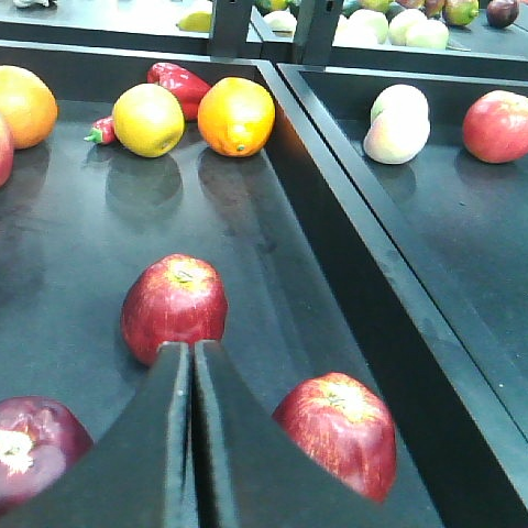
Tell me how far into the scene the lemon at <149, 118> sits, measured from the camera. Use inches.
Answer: 24.2 inches
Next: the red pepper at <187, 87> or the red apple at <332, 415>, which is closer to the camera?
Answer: the red apple
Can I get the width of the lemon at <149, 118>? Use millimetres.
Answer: 84 millimetres
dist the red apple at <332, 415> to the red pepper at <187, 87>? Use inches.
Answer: 21.0 inches
